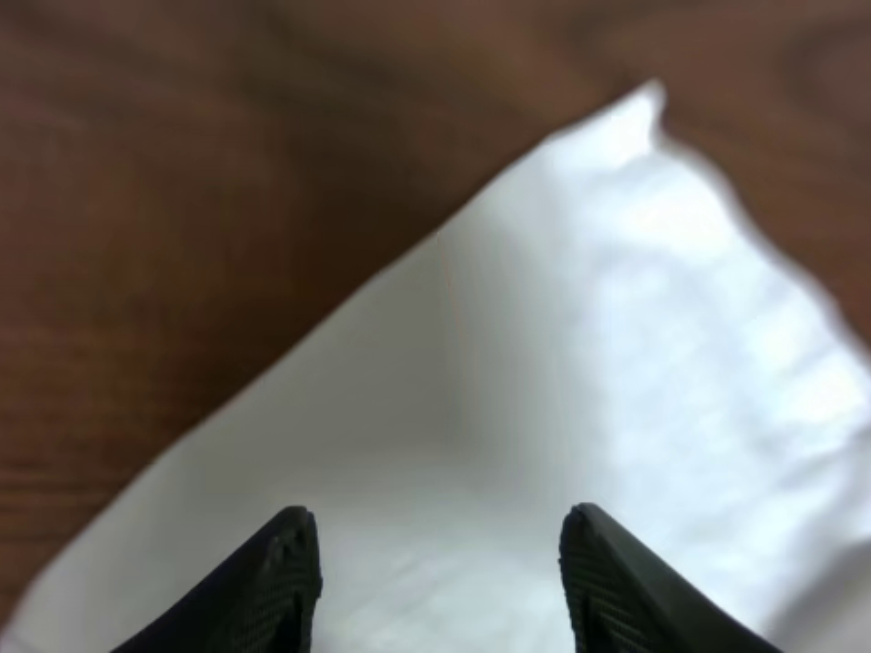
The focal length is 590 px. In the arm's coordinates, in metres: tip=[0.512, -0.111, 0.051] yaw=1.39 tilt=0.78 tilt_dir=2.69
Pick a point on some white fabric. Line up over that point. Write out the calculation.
White fabric: at (592, 354)
Where the gripper would land: (383, 523)
Error right in the picture ≈ 0.060 m
Error up in the picture ≈ 0.046 m
Picture right, in the arm's axes = (cos(yaw), sin(yaw)) = (cos(1.39), sin(1.39)) = (0.180, 0.984)
Picture up, in the arm's axes = (-sin(yaw), cos(yaw)) = (-0.984, 0.180)
Move = error right * picture right + error up * picture up = 0.060 * (0.180, 0.984) + 0.046 * (-0.984, 0.180) = (-0.034, 0.067) m
New position = tip + move = (0.512, -0.111) + (-0.034, 0.067) = (0.478, -0.044) m
Length of the move = sqrt((-0.034)^2 + 0.067^2) = 0.075 m
Lined up to begin with (within 0.02 m)? 0.075 >= 0.02, so no
